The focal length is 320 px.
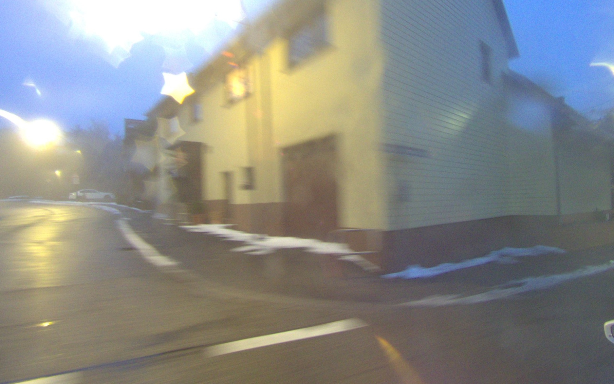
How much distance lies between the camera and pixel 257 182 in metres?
9.73

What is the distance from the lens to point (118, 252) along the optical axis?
808cm

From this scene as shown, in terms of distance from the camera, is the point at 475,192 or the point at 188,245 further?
the point at 475,192

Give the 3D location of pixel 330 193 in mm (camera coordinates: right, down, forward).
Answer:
(563, 30, 7620)

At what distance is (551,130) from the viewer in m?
10.4

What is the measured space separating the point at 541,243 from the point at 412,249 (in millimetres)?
6164

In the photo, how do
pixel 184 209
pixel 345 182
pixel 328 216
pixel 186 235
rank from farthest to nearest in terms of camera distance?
pixel 184 209 > pixel 186 235 > pixel 328 216 > pixel 345 182

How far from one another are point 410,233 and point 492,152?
5.30 meters

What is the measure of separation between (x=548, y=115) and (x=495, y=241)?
4.16 m

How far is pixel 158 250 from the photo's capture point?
7.87 m

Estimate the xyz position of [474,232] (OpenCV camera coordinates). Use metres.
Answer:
(4.78, 1.11, 9.19)

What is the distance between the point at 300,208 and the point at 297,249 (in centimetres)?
144

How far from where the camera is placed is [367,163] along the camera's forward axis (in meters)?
6.52

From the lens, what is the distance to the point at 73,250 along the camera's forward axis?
8.27m

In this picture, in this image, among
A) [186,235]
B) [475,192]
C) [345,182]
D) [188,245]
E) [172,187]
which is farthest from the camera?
[172,187]

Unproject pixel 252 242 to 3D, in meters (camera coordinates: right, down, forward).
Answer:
(-1.44, 1.29, 8.57)

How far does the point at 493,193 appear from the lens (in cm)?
1004

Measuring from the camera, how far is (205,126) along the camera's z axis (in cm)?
1269

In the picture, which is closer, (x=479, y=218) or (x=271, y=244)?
(x=271, y=244)

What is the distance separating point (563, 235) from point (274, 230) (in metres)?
8.88

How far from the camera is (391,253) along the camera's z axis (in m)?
6.47

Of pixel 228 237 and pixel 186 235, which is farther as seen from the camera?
pixel 186 235

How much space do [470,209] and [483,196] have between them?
1046mm
